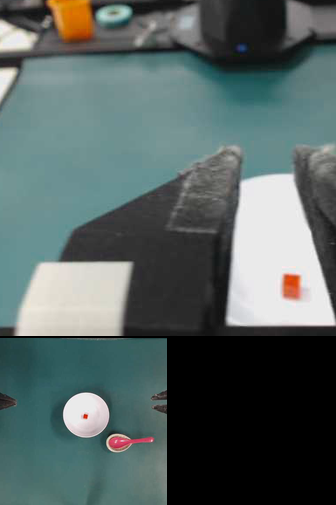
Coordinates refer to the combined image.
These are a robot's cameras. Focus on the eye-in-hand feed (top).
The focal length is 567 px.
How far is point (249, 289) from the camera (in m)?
0.44
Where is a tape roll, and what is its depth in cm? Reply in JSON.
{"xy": [113, 15], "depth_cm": 86.1}
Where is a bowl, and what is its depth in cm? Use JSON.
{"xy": [270, 223], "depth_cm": 46.8}
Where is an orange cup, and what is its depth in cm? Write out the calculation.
Position in the image: (71, 14)
Edge pixels: (53, 16), (93, 13)
Apparent span = sqrt((93 - 53)^2 + (16 - 13)^2) = 40 px
Actual span: about 5.5 cm
Distance = focal length * actual span / apparent span = 567 * 5.5 / 40 = 78.0 cm
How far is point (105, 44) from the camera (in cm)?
80.0
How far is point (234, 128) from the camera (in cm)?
62.9
